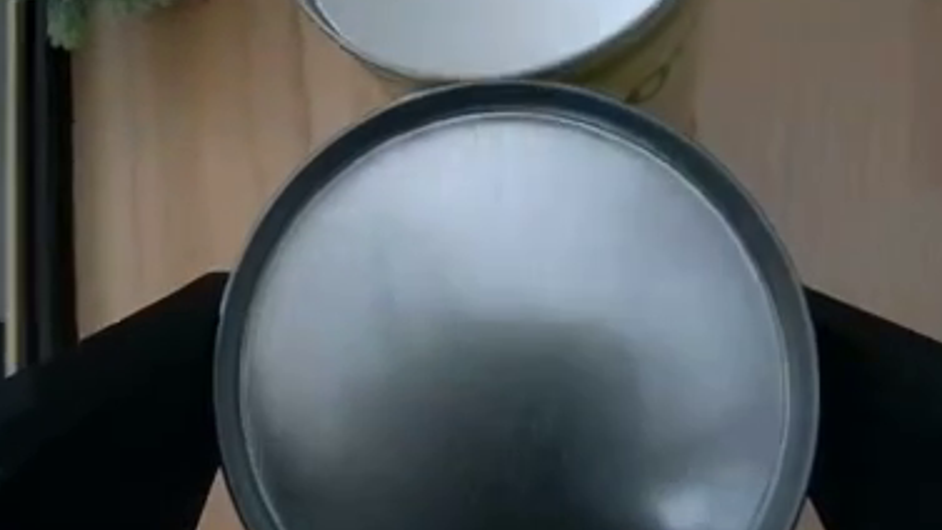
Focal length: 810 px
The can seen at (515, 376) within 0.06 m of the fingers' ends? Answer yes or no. yes
